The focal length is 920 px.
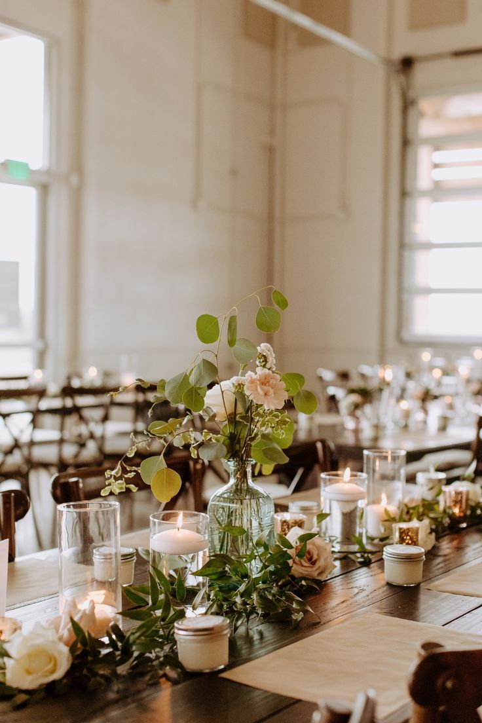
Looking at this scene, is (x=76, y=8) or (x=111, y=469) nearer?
(x=111, y=469)

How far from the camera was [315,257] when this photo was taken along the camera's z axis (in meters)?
10.7

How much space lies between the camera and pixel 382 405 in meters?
5.36

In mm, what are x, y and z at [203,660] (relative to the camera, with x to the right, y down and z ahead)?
(-56, 444, 1366)

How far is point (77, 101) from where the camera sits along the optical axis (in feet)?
27.5

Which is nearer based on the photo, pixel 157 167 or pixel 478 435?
pixel 478 435

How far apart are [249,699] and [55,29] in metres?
7.73

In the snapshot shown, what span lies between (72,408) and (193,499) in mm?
2988

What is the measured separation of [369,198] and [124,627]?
9221 mm

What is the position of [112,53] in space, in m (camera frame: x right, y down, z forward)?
(-1.20, -2.88, 8.61)

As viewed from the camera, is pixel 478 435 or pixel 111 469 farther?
pixel 478 435

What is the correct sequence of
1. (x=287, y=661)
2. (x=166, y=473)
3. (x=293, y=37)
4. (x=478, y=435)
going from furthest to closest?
(x=293, y=37), (x=478, y=435), (x=166, y=473), (x=287, y=661)

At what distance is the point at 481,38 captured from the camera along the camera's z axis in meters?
9.65

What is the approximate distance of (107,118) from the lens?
28.2 feet

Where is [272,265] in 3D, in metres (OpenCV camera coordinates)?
(0.38, -1.14, 10.90)

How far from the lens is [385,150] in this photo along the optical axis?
10258 mm

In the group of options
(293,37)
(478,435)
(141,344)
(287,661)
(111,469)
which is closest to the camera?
(287,661)

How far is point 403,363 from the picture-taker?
32.9 ft

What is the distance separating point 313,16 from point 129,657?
10.2 meters

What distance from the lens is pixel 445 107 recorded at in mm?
10000

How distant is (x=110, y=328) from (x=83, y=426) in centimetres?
121

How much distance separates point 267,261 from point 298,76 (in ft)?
7.16

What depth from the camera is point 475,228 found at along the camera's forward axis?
9.96 m
